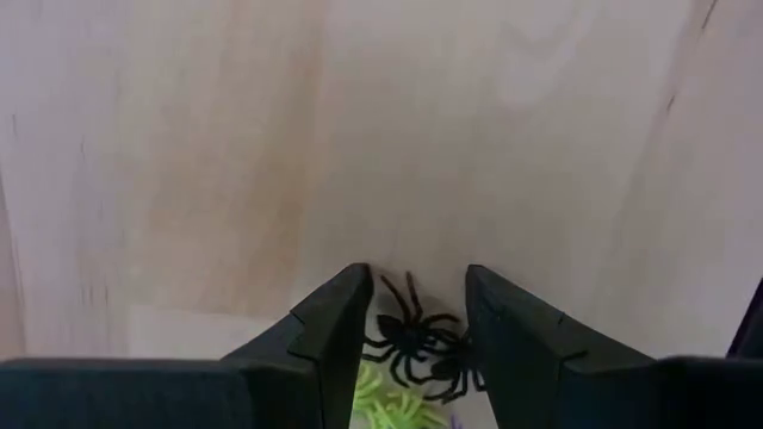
What distance is the black spider trinket at (416,340) from the camera at in cm? -> 11.2
how much sideways and how much vertical for the gripper to target the black spider trinket at (416,340)
In cm, please. Use signs: + is right and up. -> [-0.1, -1.6]
